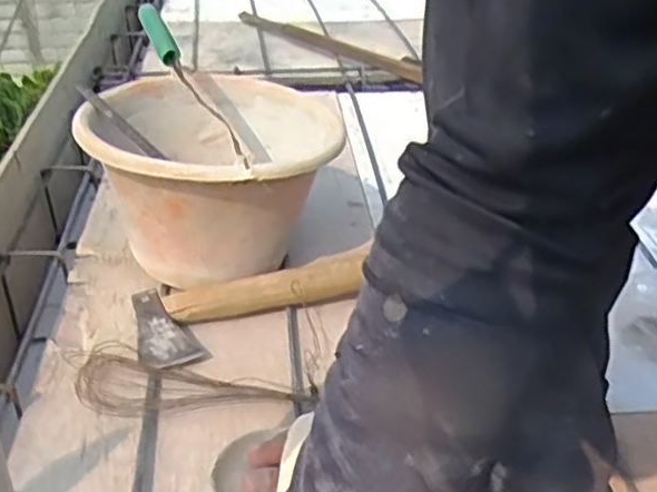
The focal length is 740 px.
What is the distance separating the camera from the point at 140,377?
632mm

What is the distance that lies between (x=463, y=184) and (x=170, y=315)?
46.3 centimetres

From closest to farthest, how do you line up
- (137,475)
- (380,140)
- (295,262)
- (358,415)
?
(358,415), (137,475), (295,262), (380,140)

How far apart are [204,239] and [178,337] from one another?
9.8 cm

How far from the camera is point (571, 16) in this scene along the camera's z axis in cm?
25.5

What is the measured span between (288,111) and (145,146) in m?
0.161

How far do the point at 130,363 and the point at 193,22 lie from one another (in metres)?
1.192

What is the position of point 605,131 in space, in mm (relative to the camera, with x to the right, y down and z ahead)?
(96, -39, 269)

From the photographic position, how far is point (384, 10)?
175.3cm

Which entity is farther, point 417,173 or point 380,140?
point 380,140

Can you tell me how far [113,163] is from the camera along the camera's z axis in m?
0.667

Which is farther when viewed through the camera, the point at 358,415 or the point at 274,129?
the point at 274,129

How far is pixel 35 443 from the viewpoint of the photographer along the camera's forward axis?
576 mm

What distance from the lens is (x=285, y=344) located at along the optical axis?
71.3 centimetres

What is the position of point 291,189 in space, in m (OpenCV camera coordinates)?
(-0.036, -0.052, 0.715)

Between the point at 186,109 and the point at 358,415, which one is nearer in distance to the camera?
the point at 358,415

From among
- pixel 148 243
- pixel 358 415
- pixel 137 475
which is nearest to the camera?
pixel 358 415

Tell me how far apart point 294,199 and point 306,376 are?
176 mm

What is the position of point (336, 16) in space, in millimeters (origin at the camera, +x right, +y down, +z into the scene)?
(16, -495, 1693)

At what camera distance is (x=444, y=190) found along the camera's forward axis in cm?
30.5

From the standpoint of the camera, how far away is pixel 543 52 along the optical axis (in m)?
0.265

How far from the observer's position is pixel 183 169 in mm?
652

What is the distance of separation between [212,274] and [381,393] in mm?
454
